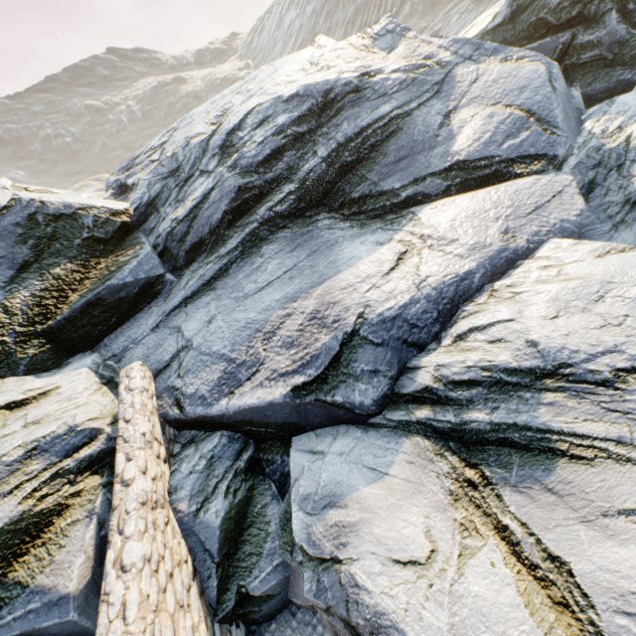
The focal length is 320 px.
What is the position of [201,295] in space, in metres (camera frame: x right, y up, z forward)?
(-3.06, 0.59, 8.33)

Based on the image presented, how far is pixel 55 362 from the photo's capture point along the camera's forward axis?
810cm

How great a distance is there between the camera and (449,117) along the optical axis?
9016 mm

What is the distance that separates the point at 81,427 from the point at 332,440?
13.5 ft

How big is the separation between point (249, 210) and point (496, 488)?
8.37 m

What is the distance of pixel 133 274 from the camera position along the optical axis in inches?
339

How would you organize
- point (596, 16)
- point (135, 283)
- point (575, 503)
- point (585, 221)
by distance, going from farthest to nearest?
1. point (596, 16)
2. point (135, 283)
3. point (585, 221)
4. point (575, 503)

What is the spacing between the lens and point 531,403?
393 centimetres

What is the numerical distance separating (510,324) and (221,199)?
7.84 m

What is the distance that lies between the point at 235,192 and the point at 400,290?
5719 mm

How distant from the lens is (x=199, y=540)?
4891 millimetres

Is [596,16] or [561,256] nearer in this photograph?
[561,256]

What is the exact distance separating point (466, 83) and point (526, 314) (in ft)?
28.4

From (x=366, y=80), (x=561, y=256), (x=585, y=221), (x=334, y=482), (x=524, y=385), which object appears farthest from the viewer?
(x=366, y=80)

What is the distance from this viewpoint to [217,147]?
397 inches

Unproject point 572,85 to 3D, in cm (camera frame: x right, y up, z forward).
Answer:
(986, 898, 1230)

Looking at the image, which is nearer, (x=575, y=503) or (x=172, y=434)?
(x=575, y=503)

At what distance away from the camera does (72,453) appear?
5.06 metres

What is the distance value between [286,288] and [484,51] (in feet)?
33.7

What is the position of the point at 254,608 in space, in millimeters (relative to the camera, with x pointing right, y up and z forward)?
(-970, -4470, 4891)

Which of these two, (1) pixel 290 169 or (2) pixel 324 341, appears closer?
(2) pixel 324 341

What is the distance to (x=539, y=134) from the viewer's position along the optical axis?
766cm

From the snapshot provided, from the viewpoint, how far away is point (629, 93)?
904 cm
